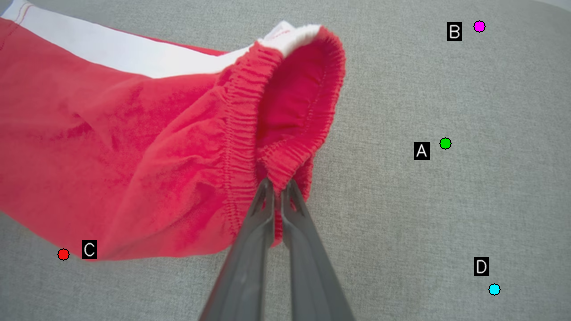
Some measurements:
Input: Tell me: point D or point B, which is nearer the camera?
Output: The nearer one is point D.
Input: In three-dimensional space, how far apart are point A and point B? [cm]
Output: Just about 16.4 cm.
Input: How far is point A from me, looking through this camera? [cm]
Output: I'd say 16.3 cm.
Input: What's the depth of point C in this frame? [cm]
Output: Close to 14.1 cm.
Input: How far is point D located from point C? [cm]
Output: 28.7 cm or so.
